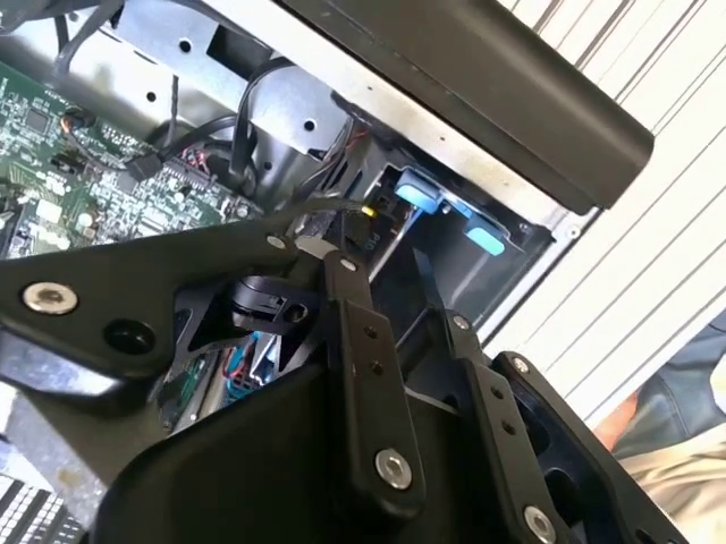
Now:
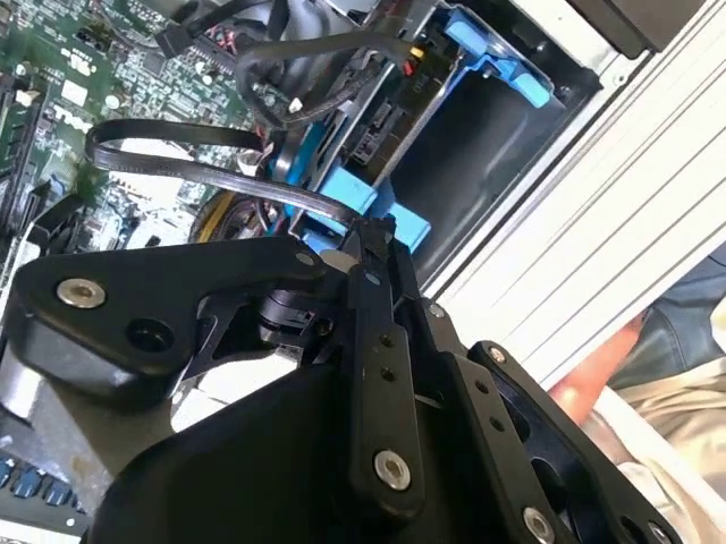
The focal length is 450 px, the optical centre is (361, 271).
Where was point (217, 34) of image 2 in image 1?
[188, 155]
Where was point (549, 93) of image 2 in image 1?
[505, 241]
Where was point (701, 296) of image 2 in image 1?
[697, 358]
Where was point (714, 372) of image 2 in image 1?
[720, 438]
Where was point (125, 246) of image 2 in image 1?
hidden
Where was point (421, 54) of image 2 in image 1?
[372, 213]
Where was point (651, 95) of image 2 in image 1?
hidden
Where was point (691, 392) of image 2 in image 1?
[698, 461]
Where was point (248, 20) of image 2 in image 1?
[220, 142]
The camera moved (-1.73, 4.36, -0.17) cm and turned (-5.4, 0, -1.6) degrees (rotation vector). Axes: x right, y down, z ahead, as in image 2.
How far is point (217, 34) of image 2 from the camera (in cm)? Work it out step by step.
In image 1: (188, 155)
Lens distortion: small
With the camera's turn undone = (188, 155) rotated by (5.4, 0, 1.6) degrees = (187, 104)
Disparity in y = 104 - 34 = 70 px
Pixels from centre = 104 - 271 = -167 px
Depth = (focal length * move down - pixels from centre * move ahead) / disparity = (450 * 4.36 - (-167) * (-0.17)) / 70 = (1962 - 28.39) / 70 = 1933.61 / 70 = 27.6 cm
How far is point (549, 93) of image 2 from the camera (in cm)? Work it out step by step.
In image 1: (505, 241)
Lens distortion: small
With the camera's turn undone = (505, 241) rotated by (5.4, 0, 1.6) degrees = (508, 202)
Disparity in y = 202 - 93 = 109 px
Pixels from centre = 202 - 271 = -69 px
Depth = (focal length * move down - pixels from centre * move ahead) / disparity = (450 * 4.36 - (-69) * (-0.17)) / 109 = (1962 - 11.73) / 109 = 1950.27 / 109 = 17.9 cm
